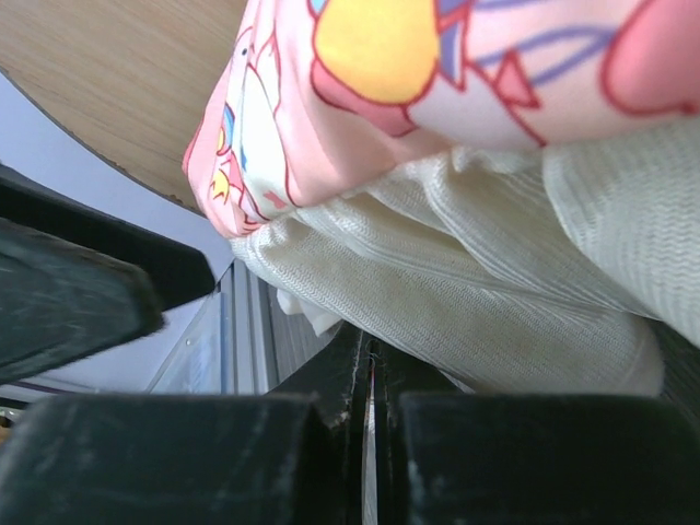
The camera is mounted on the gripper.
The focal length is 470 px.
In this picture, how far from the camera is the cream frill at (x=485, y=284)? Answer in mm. 83 millimeters or so.
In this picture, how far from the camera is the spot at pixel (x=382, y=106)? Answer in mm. 58 millimeters or so.
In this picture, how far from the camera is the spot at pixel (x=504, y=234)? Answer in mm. 68 millimeters or so.
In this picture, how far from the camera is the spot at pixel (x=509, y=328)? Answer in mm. 89 millimeters or so.
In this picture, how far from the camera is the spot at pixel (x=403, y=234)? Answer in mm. 77 millimeters or so.
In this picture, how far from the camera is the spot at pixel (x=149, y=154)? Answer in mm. 140 millimeters or so.
